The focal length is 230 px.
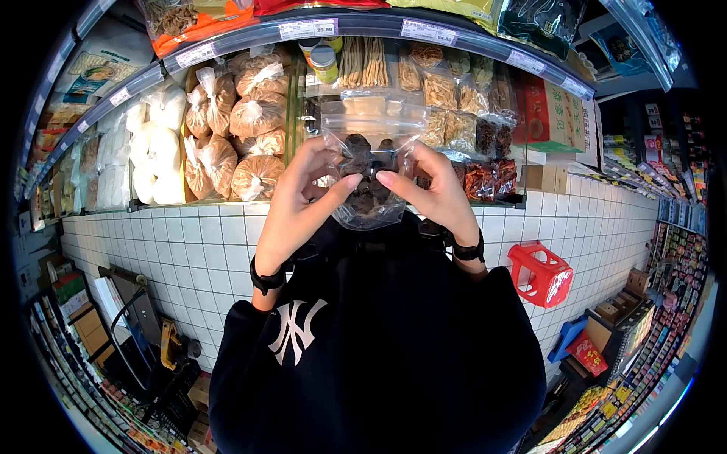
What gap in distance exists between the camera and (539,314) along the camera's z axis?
5.898 ft

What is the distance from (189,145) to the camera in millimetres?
500

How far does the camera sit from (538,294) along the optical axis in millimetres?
1258

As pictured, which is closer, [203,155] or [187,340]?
[203,155]

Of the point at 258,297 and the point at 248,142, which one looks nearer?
the point at 258,297

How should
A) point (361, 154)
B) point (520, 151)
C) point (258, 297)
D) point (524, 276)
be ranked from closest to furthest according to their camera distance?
point (361, 154) → point (258, 297) → point (520, 151) → point (524, 276)

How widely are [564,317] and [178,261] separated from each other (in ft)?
13.323

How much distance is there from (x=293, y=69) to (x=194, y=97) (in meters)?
0.293

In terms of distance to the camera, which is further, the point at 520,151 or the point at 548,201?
the point at 548,201

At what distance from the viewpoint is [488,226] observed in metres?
1.518

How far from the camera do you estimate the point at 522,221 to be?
154.8 centimetres

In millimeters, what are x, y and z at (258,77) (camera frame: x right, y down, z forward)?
(-301, -396, 489)

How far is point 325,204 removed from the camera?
0.706 ft

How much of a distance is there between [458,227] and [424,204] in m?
0.054

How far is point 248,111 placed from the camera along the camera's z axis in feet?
1.528

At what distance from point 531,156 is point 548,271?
0.914 metres

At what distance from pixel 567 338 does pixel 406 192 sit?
10.596 ft

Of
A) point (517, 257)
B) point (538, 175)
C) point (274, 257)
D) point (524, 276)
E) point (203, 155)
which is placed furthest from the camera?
point (524, 276)

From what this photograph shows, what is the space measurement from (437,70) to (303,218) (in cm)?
62.4

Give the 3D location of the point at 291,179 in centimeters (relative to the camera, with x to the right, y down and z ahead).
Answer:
(-7.0, -4.0, 20.2)

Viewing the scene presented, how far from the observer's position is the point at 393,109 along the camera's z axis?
58.6cm

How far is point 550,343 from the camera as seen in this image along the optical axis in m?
2.010

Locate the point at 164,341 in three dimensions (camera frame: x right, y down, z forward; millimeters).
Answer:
(-1800, 1040, 1243)
